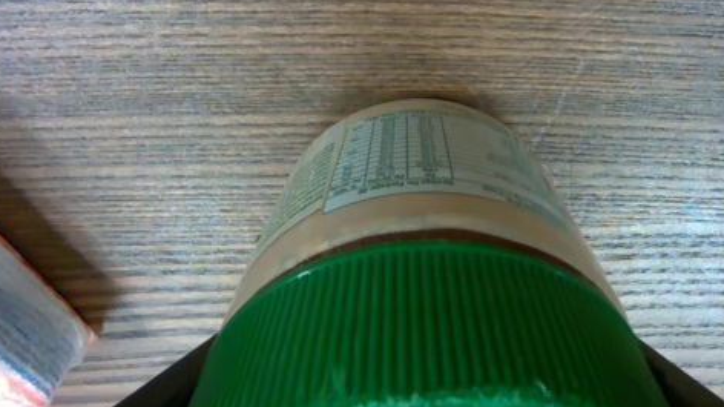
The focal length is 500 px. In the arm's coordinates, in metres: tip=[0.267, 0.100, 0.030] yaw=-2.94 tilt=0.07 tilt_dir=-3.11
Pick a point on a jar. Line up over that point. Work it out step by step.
Jar: pixel (428, 180)
Where the gripper would land: (415, 231)
Gap right in the picture: about 0.000 m
Gap up in the picture: about 0.037 m
Picture right, in the arm's axes = (cos(yaw), sin(yaw)) = (cos(-2.94), sin(-2.94)) = (-0.980, -0.200)
Picture up, in the arm's axes = (-sin(yaw), cos(yaw)) = (0.200, -0.980)
Move = gap right * picture right + gap up * picture up = 0.000 * (-0.980, -0.200) + 0.037 * (0.200, -0.980) = (0.007, -0.036) m
Target = tip + move = (0.267, 0.100) + (0.007, -0.036) = (0.274, 0.064) m
Distance to move = sqrt(0.007^2 + (-0.036)^2) = 0.037 m
Lined up already (within 0.02 m)? 0.037 >= 0.02, so no
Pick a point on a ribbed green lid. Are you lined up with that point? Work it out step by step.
Ribbed green lid: pixel (424, 343)
Where the gripper would land: (415, 231)
Gap right in the picture: about -0.002 m
Gap up in the picture: about 0.031 m, after correcting for the viewing angle (in raw pixels, the point is below the landing spot)
Picture right, in the arm's axes = (cos(yaw), sin(yaw)) = (cos(-2.94), sin(-2.94)) = (-0.980, -0.200)
Picture up, in the arm's axes = (-sin(yaw), cos(yaw)) = (0.200, -0.980)
Move = gap right * picture right + gap up * picture up = -0.002 * (-0.980, -0.200) + 0.031 * (0.200, -0.980) = (0.008, -0.030) m
Target = tip + move = (0.267, 0.100) + (0.008, -0.030) = (0.275, 0.070) m
Distance to move = sqrt(0.008^2 + (-0.030)^2) = 0.031 m
Lined up (within 0.02 m)? 0.031 >= 0.02, so no
